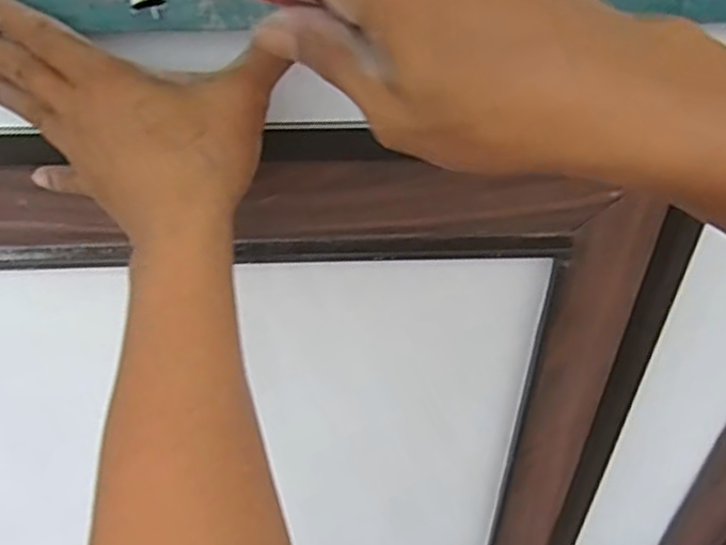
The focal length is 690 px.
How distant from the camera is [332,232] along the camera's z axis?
49.7cm

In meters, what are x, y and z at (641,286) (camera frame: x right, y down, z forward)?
(0.217, 0.012, 0.537)

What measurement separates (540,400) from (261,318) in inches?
10.89

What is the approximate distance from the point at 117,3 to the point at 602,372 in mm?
468

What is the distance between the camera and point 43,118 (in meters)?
0.377

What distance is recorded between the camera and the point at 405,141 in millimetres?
249

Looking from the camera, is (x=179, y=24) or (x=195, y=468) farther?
(x=179, y=24)

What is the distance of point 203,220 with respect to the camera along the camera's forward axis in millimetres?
322

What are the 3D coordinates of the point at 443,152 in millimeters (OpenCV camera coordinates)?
(28, -41, 244)

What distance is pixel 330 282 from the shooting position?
51.3 cm

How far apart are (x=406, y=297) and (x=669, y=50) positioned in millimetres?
321

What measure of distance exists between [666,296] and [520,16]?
37.3 centimetres

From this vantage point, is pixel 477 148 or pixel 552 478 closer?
pixel 477 148

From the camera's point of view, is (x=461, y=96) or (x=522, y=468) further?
(x=522, y=468)

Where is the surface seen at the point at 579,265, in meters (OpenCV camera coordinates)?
(0.165, -0.005, 0.526)

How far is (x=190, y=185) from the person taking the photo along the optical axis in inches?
12.83

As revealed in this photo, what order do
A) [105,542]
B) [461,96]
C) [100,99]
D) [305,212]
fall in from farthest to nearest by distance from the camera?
[305,212] → [100,99] → [105,542] → [461,96]

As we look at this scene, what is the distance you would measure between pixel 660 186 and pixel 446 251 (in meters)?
0.262

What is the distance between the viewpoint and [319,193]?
0.492 meters

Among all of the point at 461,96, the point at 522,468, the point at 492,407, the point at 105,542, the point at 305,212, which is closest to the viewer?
the point at 461,96

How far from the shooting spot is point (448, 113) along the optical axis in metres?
0.232

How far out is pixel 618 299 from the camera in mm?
553

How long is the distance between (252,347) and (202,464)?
9.93 inches
